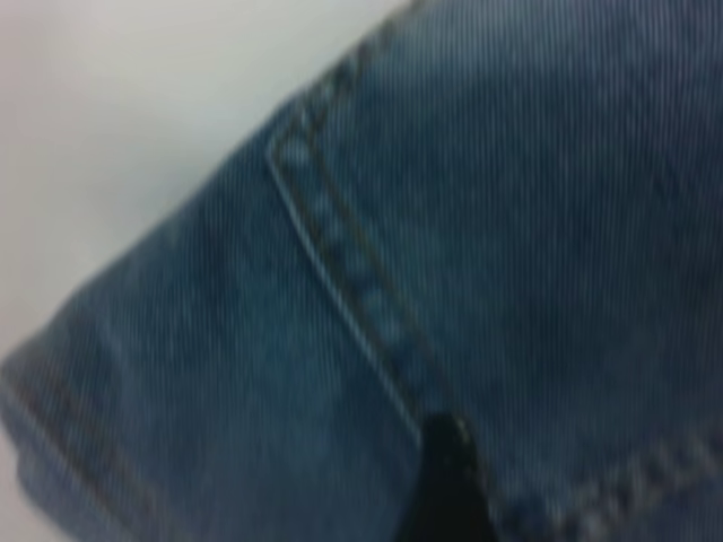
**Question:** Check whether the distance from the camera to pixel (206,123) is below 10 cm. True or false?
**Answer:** False

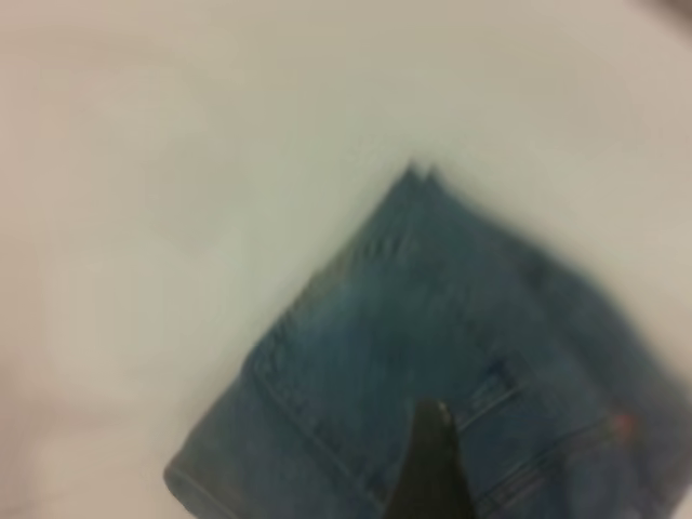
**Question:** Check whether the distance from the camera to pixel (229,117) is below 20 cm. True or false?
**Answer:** False

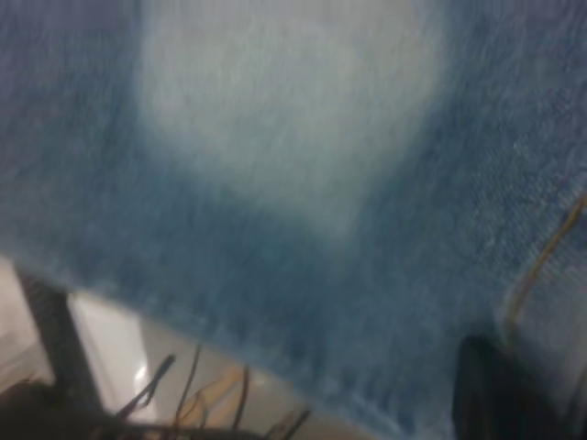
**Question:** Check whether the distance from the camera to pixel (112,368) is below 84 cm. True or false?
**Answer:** False

